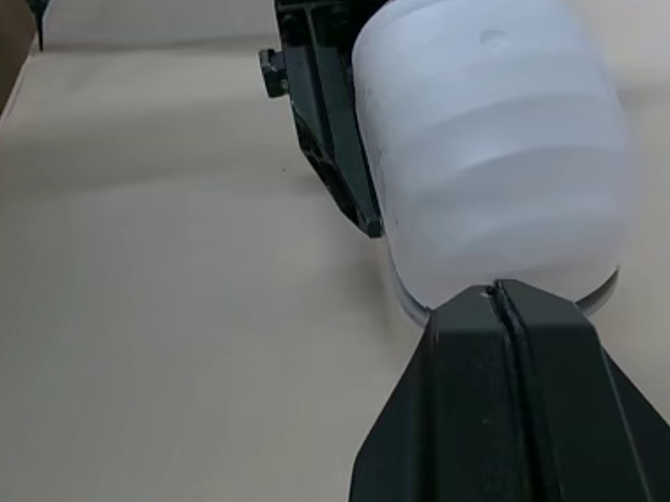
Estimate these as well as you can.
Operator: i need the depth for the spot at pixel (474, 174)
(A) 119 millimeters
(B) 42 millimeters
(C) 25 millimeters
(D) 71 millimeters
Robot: A
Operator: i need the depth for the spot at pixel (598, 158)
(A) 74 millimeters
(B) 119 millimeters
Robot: B
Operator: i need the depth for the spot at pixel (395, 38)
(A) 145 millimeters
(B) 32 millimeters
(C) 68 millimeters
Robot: A
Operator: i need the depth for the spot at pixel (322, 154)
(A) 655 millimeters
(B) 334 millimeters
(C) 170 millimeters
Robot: C
